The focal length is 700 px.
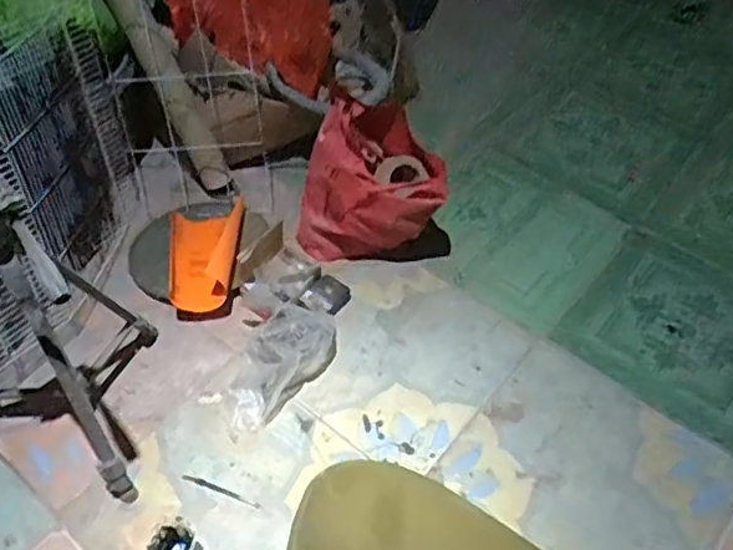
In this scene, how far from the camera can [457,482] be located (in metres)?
1.138

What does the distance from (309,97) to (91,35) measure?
0.422 m

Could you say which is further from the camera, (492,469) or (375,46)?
(375,46)

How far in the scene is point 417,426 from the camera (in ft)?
3.951

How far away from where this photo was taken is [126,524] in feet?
3.537

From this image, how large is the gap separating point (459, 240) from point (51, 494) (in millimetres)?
880

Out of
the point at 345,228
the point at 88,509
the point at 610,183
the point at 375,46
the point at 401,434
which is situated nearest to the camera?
the point at 88,509

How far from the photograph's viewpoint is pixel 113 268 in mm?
1334

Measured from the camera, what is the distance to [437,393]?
4.064ft

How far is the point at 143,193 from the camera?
1.447 m

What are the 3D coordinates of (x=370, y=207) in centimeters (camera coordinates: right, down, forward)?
(0.7, -12.8, 132.7)

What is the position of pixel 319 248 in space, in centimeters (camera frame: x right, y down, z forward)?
(-9.4, -5.3, 139.2)

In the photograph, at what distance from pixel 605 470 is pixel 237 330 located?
0.676 meters

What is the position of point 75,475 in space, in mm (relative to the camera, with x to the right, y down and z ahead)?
(-464, 320, 1100)

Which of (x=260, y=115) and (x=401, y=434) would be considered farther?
(x=260, y=115)

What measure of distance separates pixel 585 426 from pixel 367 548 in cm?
78.2

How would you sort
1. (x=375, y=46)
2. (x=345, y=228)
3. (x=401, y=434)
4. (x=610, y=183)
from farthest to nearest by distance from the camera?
(x=375, y=46) > (x=610, y=183) > (x=345, y=228) > (x=401, y=434)

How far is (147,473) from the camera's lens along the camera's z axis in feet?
3.677

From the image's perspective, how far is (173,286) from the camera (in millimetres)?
1316

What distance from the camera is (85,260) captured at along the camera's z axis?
126.2cm

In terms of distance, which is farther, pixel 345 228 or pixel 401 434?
pixel 345 228

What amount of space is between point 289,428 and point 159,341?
30.3 centimetres

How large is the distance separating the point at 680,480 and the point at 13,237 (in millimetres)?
1048
